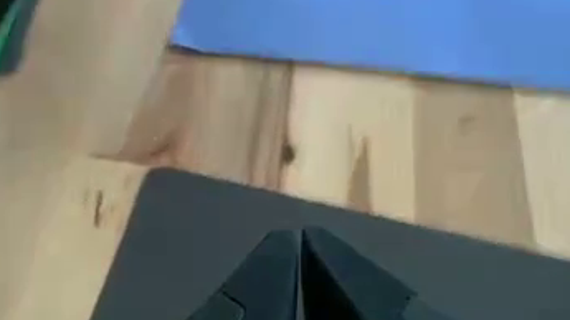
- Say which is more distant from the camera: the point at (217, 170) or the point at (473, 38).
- The point at (473, 38).
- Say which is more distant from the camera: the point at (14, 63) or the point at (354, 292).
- The point at (14, 63).
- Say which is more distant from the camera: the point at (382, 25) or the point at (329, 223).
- The point at (382, 25).
